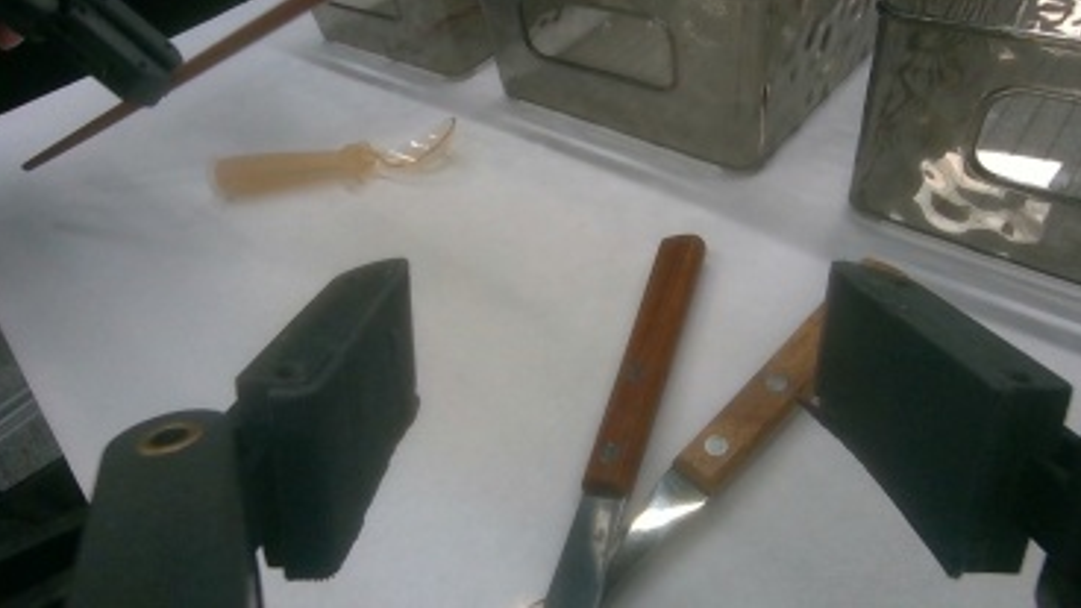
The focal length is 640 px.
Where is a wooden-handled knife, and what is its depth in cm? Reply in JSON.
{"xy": [638, 389], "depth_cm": 18.5}
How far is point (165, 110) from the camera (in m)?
0.40
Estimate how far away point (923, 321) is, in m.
0.08
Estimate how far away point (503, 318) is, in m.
0.23
